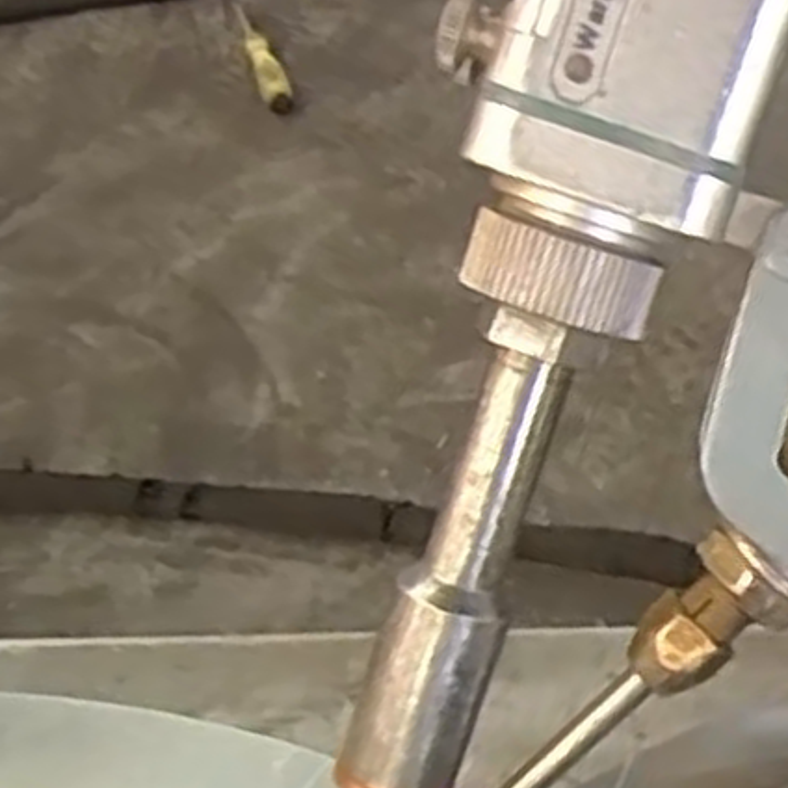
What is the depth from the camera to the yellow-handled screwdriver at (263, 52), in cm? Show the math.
Edges: (238, 2), (286, 115)
True size across the view ≈ 12.8 cm
Apparent size = √((286 - 238)² + (115 - 2)²) = 123 px
Focal length ≈ 1320 px
Depth = focal length × true size / apparent size = 1320 × 12.8 / 123 = 137.4 cm
